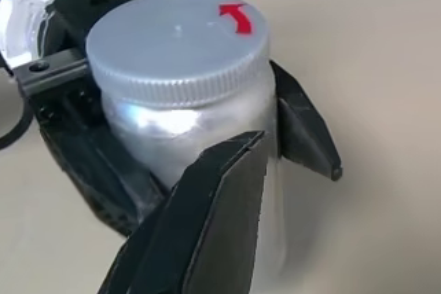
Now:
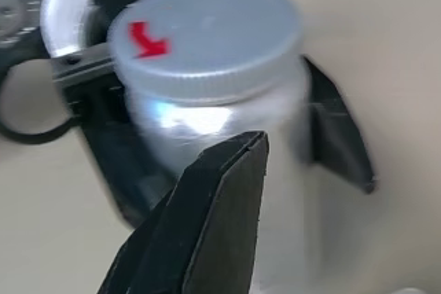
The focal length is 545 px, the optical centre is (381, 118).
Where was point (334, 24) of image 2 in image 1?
[299, 30]
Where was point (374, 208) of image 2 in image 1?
[345, 214]
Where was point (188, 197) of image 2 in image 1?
on the gripper
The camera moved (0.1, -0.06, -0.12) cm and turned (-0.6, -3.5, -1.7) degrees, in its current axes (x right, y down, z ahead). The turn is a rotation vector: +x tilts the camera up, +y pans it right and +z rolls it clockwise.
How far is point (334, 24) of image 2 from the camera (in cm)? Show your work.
Same point in image 1: (299, 30)
Lens distortion: small
Corrected for the turn = (299, 30) rotated by (0.6, 3.5, 1.7) degrees = (335, 23)
Parallax in x = 335 - 334 = 1 px, too small to triangulate
Depth ≈ 46.8 cm
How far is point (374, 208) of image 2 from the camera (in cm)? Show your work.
Same point in image 1: (345, 214)
Lens distortion: small
Corrected for the turn = (345, 214) rotated by (0.6, 3.5, 1.7) degrees = (376, 207)
Parallax in x = 376 - 374 = 2 px, too small to triangulate
Depth ≈ 32.2 cm
